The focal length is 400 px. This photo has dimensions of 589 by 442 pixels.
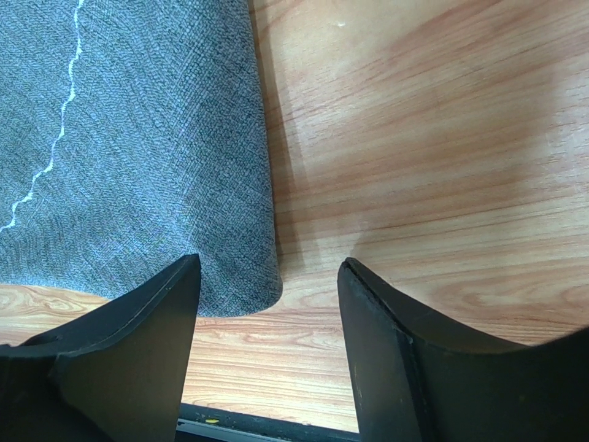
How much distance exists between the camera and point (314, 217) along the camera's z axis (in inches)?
6.07

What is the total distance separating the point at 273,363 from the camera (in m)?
0.197

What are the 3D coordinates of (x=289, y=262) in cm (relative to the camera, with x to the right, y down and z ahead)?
(-0.2, 1.7, 16.8)

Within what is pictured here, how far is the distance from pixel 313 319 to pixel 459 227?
74mm

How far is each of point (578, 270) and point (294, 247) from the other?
0.095m

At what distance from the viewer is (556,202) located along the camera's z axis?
0.389 feet

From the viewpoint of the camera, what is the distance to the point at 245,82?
0.134 metres

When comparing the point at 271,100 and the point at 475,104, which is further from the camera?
the point at 271,100

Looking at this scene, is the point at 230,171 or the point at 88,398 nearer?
the point at 88,398

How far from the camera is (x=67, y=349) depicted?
2.46 inches

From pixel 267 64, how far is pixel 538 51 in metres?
0.080

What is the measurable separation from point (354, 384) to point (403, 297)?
36 millimetres

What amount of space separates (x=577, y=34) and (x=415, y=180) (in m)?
0.054

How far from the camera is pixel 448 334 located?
0.250 ft

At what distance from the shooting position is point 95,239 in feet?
0.585

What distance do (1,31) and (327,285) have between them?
18.5cm

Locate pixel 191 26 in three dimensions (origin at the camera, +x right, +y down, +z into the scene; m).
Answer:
(-0.035, -0.066, 0.131)

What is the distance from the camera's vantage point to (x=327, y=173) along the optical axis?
0.144m

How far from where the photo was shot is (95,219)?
179 mm

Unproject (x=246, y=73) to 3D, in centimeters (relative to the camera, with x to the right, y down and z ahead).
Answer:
(-1.7, -5.0, 13.4)

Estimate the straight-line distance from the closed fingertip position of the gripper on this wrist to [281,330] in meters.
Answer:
0.051

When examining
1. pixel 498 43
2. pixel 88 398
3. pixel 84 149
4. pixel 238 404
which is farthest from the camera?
pixel 238 404

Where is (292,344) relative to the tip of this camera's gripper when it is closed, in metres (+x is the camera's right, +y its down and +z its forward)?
(0.009, 0.041, 0.037)

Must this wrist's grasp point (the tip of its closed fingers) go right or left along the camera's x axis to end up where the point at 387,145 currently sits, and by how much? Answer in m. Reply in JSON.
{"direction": "right", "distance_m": 0.041}

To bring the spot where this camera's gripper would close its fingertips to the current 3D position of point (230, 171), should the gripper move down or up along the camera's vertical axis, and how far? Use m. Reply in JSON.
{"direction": "up", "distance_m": 0.035}

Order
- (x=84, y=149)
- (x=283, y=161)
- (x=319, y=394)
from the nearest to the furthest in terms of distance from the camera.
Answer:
1. (x=283, y=161)
2. (x=84, y=149)
3. (x=319, y=394)
